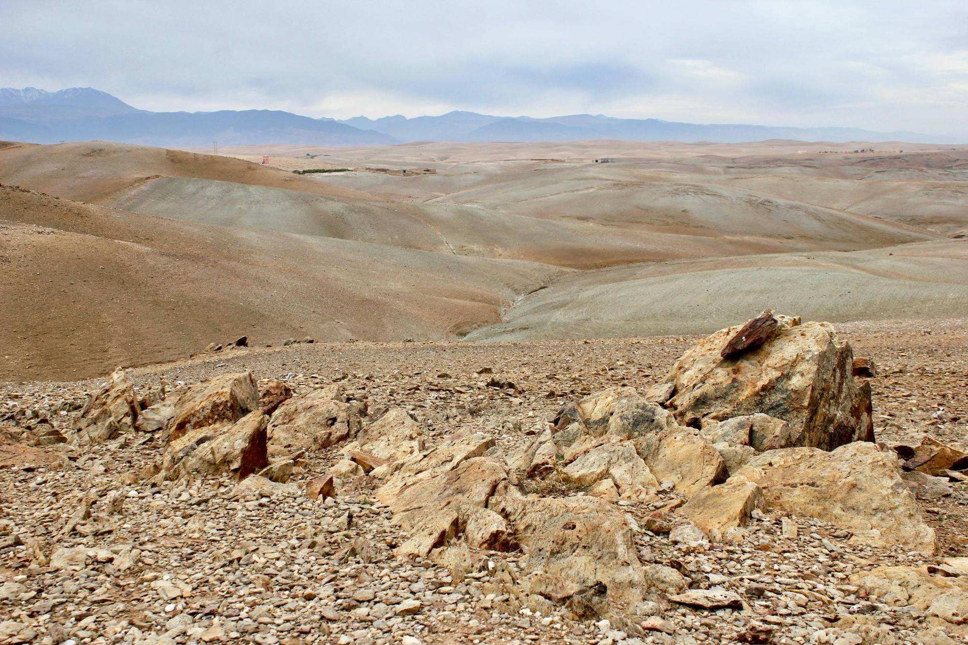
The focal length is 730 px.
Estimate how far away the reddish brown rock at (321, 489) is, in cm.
668.8
